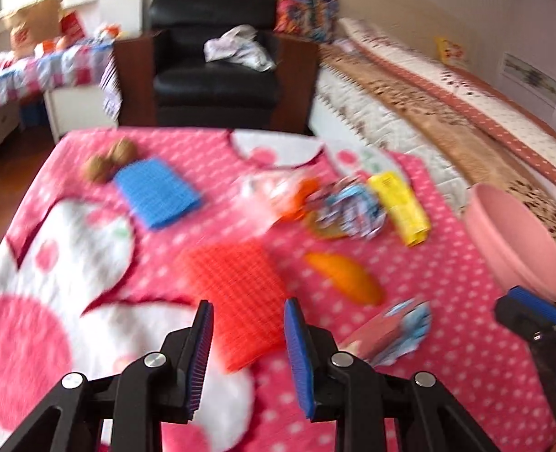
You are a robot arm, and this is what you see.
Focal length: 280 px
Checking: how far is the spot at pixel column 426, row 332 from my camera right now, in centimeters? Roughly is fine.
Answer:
18 cm
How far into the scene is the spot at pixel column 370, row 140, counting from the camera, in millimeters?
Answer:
896 mm
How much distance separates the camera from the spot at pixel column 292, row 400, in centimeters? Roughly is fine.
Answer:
15 cm
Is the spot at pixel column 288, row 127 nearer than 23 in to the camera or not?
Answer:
No
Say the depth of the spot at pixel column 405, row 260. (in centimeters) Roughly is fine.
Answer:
25 cm
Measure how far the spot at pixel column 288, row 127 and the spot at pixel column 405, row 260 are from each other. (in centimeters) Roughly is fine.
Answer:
122 cm
